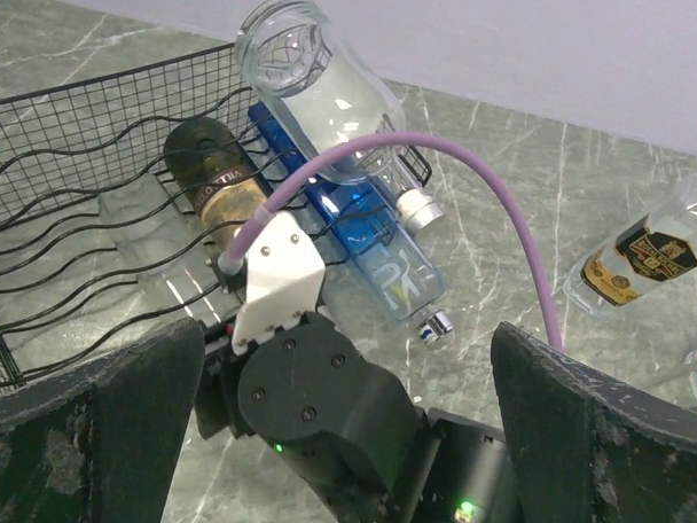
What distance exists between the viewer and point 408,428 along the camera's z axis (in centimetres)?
24.1

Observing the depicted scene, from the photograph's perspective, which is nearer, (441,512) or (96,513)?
(96,513)

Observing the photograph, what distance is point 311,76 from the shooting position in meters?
0.428

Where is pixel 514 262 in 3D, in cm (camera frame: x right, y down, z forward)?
(20.6, 0.1, 60.6)

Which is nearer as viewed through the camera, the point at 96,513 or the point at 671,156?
the point at 96,513

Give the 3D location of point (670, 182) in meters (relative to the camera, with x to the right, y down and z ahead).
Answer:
(0.509, -0.124, 0.760)

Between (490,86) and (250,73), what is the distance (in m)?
0.412

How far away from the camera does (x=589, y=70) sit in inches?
26.94

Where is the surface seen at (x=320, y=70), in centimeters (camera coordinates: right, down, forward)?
(-2.4, -16.4, 42.9)

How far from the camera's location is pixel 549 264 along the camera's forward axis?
0.619 meters

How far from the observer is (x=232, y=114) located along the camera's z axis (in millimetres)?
604

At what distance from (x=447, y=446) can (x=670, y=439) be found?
0.672 feet

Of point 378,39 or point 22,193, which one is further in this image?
point 378,39

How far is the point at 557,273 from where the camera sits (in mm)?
615

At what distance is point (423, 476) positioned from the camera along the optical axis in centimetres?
25.1

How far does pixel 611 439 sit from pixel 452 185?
58.6 cm

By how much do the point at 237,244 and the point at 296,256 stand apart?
35 mm

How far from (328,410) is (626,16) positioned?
0.658 meters

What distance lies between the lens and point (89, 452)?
88 mm

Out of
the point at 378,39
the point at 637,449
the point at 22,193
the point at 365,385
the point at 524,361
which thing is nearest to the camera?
the point at 637,449

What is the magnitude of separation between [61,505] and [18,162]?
53.5 cm

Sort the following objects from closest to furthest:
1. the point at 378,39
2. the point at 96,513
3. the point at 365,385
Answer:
the point at 96,513 < the point at 365,385 < the point at 378,39

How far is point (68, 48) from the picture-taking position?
23.26 inches
